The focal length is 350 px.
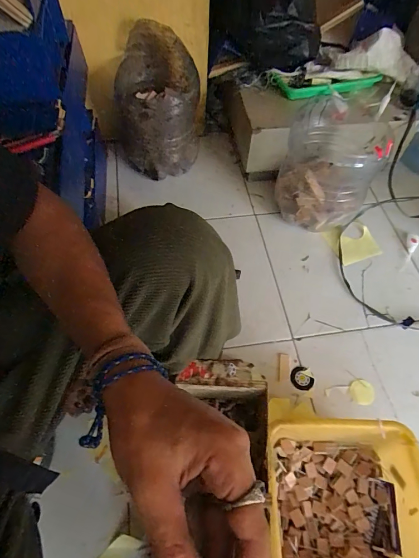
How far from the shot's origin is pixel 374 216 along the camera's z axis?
1.01 metres

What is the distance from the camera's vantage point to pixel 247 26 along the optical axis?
955 mm

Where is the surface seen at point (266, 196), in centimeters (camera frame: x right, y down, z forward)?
(17.2, -24.7, 104.6)

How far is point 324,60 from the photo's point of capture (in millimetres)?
942

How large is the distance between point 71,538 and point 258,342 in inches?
20.29

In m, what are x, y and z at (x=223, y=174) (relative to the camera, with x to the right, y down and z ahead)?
(0.048, -0.351, 1.163)

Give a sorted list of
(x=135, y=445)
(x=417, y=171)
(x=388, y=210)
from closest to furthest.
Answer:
1. (x=135, y=445)
2. (x=388, y=210)
3. (x=417, y=171)

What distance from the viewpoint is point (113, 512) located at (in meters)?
0.64

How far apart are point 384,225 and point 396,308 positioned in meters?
0.27

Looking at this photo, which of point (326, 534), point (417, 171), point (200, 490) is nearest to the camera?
point (200, 490)

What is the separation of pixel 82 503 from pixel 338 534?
463 millimetres

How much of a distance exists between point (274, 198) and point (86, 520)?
87.9 cm

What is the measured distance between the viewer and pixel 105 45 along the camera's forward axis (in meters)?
0.91

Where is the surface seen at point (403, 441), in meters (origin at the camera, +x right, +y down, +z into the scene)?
(0.349, 0.294, 0.627)

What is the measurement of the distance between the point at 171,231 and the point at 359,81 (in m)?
0.90

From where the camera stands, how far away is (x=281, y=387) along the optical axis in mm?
767

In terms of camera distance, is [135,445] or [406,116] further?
[406,116]

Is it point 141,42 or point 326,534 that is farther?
point 141,42

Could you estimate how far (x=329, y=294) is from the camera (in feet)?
2.95

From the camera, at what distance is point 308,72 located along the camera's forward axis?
945 millimetres

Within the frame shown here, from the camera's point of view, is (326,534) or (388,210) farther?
(388,210)

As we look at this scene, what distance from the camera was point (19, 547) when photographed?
0.36m

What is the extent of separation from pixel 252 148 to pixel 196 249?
73.9 centimetres
